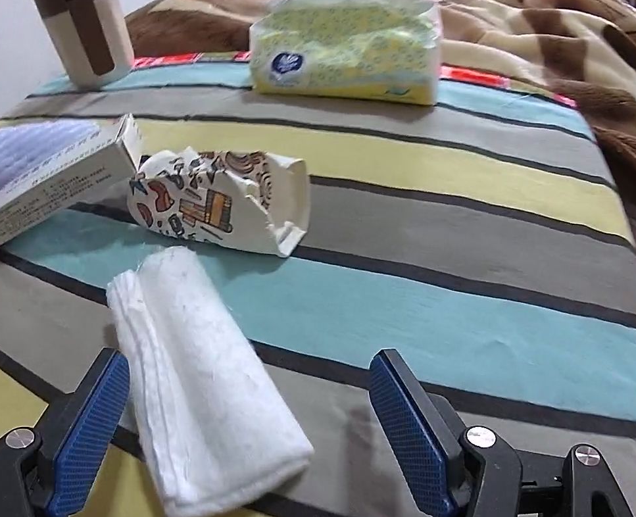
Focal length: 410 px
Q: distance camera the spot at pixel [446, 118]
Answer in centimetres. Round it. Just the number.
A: 25
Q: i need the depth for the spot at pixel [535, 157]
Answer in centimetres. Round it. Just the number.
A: 22
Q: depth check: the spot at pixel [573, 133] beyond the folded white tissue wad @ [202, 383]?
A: yes
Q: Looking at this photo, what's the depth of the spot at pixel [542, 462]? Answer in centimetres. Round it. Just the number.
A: 7
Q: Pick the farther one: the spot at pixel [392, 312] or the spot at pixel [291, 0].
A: spot at pixel [291, 0]
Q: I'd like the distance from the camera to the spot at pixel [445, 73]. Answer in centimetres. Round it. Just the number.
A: 30
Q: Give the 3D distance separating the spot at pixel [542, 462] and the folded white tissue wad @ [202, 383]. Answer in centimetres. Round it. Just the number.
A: 10
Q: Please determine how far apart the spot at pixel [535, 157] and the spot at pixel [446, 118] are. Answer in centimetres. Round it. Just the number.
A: 6
